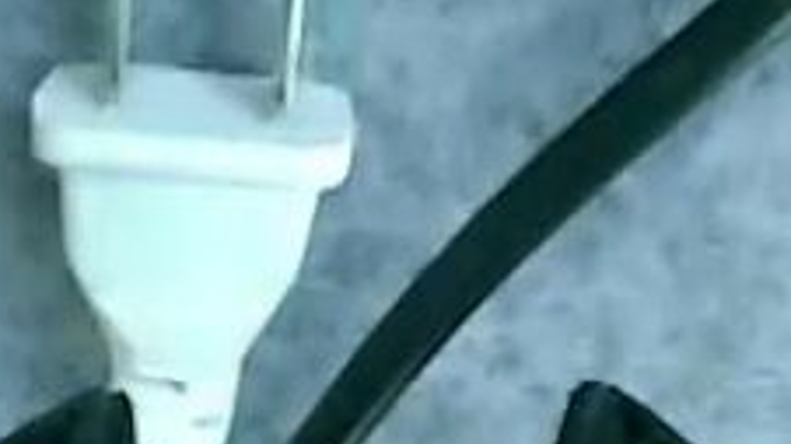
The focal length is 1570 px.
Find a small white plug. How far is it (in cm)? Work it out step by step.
Position in the image: (197, 173)
Endpoints: (69, 250), (346, 174)
Size in the image = sqrt((346 - 69)^2 + (250 - 174)^2) = 287 px
True size ≈ 2.3 cm
Distance = focal length * true size / size in the image = 1570 * 2.3 / 287 = 12.6 cm
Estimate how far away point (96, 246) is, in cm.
12.5
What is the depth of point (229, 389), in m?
0.13
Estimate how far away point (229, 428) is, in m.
0.14
